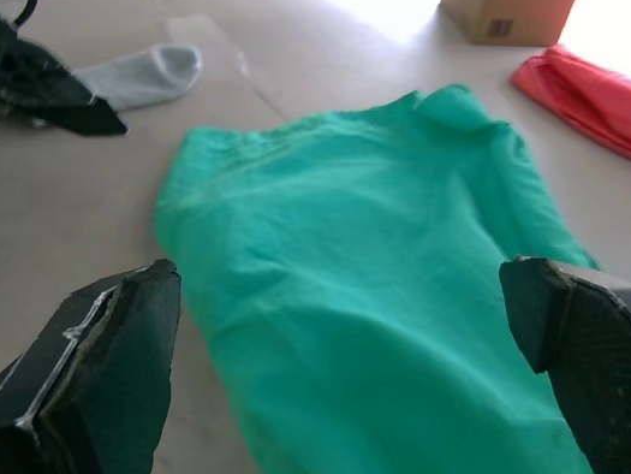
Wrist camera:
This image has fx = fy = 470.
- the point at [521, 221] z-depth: 25 centimeters
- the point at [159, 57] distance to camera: 41 centimeters
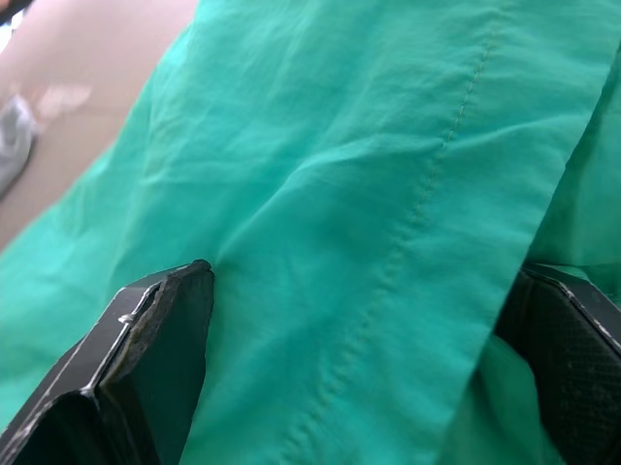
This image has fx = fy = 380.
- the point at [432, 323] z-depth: 8 centimeters
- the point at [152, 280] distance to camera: 8 centimeters
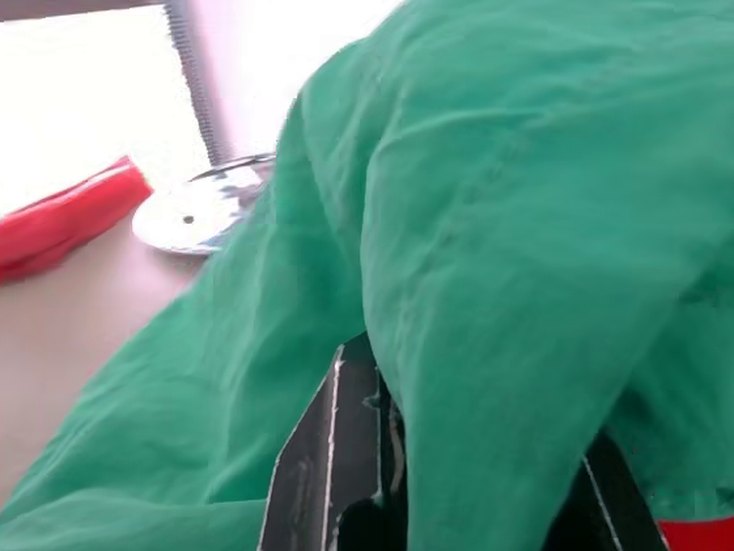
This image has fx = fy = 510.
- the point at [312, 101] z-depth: 12 centimeters
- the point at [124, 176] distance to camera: 48 centimeters
